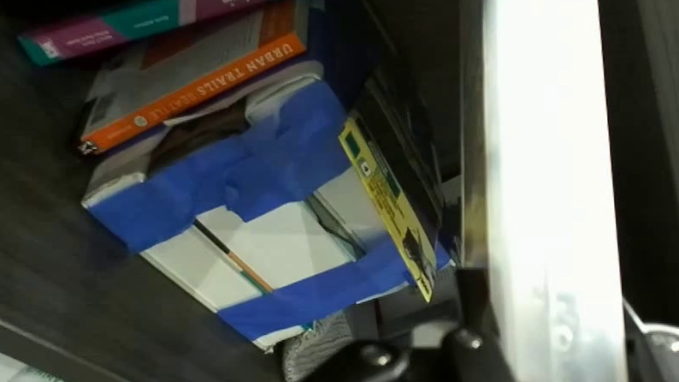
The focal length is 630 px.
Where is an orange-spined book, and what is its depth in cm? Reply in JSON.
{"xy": [176, 69], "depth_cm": 41.3}
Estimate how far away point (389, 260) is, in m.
0.488
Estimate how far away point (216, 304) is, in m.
0.498
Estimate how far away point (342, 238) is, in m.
0.463
